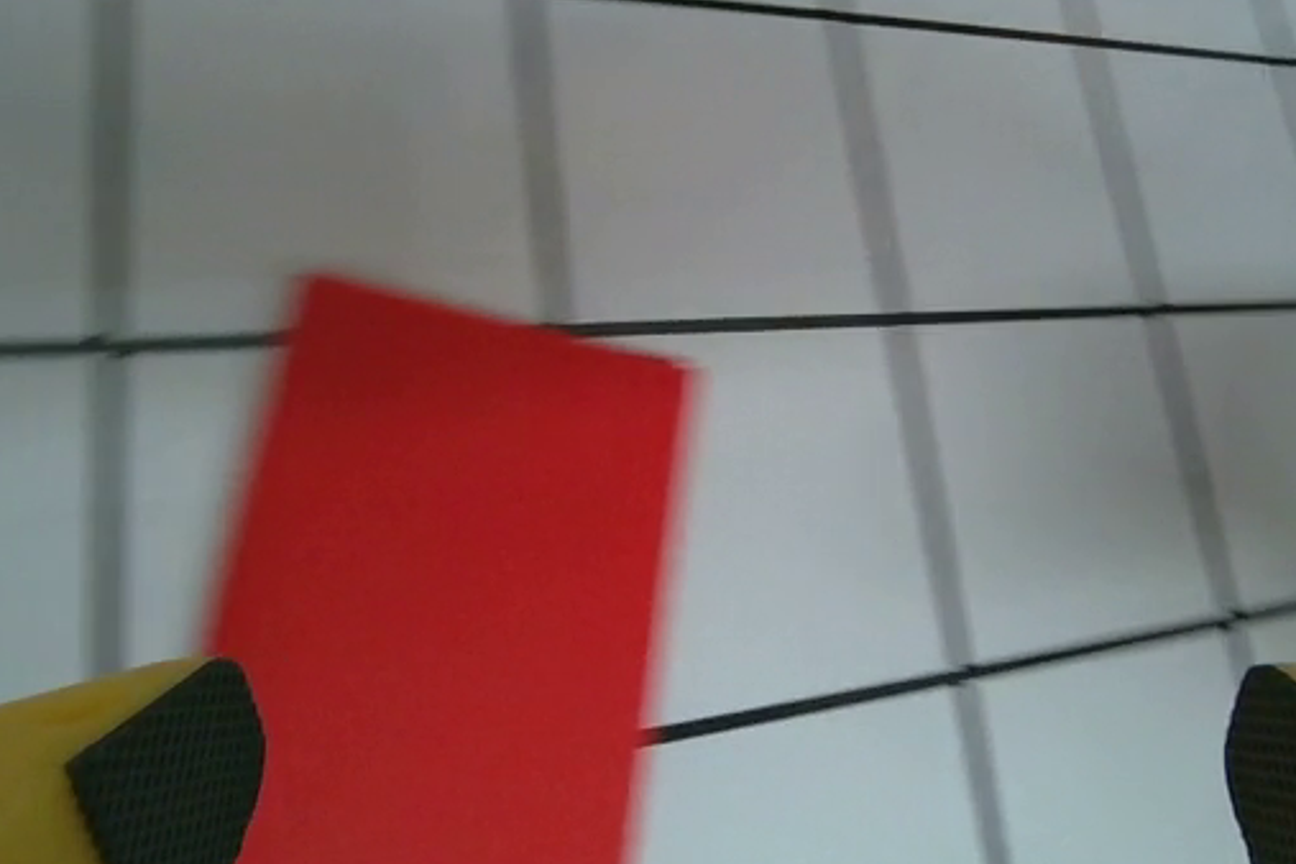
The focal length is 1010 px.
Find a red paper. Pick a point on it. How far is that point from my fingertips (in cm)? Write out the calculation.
Where the fingertips would meet: pixel (744, 709), depth ≈ 9.4 cm
Red paper: pixel (435, 614), depth ≈ 22.7 cm
Ahead = object depth − fingertip depth = 22.7 − 9.4 = 13.3 cm
Right of the fingertips ≈ -6.7 cm
Down from the fingertips ≈ 2.7 cm
Straight-line distance = √(ahead² + right² + down²) = √(13.3² + (-6.7)² + 2.7²) = 15.1 cm
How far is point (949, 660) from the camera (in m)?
0.271
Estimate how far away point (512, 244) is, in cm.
25.9
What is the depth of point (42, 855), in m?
0.068
